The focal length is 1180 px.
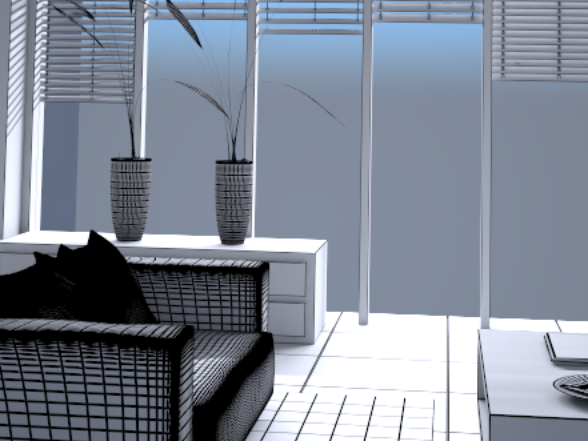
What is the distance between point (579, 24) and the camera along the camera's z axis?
6393mm

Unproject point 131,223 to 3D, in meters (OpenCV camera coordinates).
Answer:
(-0.85, 0.01, 6.28)

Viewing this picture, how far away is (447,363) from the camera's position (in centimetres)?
564

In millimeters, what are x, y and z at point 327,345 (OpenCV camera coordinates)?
(166, 605, 5990)

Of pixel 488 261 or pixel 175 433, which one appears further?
pixel 488 261

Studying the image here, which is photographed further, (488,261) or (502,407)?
(488,261)

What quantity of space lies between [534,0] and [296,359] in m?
2.37

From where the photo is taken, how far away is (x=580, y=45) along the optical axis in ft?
21.0

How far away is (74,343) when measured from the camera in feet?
10.9

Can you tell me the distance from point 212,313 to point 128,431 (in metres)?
1.41

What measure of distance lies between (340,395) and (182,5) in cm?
267

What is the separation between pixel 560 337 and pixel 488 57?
8.44 feet

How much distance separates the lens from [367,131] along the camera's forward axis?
6.46m

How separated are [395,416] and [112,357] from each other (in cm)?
167

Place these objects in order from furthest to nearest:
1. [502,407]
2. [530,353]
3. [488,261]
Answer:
[488,261]
[530,353]
[502,407]

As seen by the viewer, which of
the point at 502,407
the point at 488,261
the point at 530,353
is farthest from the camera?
the point at 488,261

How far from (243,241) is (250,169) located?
1.25 feet

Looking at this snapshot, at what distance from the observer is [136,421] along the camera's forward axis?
3.31m

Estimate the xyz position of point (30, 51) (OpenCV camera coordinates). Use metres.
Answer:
(-1.51, -0.96, 6.66)

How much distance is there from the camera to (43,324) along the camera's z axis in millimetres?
3405

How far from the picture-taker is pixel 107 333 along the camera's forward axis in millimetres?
3315

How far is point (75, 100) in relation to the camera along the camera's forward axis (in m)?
6.77
